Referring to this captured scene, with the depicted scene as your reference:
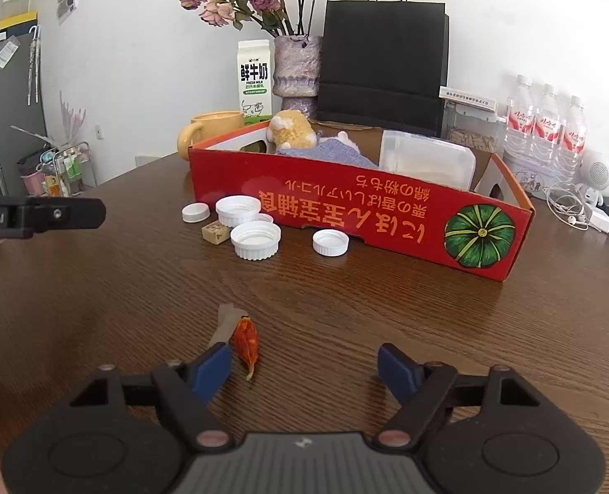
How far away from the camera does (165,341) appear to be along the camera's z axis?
0.173m

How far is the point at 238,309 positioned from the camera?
0.649 ft

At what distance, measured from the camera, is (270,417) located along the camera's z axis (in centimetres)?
13.6

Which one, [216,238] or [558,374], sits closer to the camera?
[558,374]

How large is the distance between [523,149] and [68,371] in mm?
740

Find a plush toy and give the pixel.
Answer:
(292,134)

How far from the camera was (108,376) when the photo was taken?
0.232 ft

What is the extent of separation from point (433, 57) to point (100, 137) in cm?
163.8

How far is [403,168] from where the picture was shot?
24.7cm

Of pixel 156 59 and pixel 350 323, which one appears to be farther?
pixel 156 59

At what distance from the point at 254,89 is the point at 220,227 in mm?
480

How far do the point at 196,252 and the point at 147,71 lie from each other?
113.4 cm

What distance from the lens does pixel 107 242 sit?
27.8 centimetres

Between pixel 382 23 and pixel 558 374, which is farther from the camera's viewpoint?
pixel 382 23

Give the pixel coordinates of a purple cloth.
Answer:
(325,152)

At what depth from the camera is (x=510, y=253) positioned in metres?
0.212

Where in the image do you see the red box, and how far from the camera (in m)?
(358,212), 0.257 m

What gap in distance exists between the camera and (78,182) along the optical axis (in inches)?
59.55

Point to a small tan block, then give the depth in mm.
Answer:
[215, 234], 264 mm

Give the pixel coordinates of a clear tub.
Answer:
(427, 163)

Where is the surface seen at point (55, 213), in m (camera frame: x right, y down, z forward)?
(-0.136, -0.022, 0.127)

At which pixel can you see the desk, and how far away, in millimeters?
(387,328), 187 millimeters

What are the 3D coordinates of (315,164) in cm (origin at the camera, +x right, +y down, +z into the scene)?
(0.9, -6.8, 25.0)
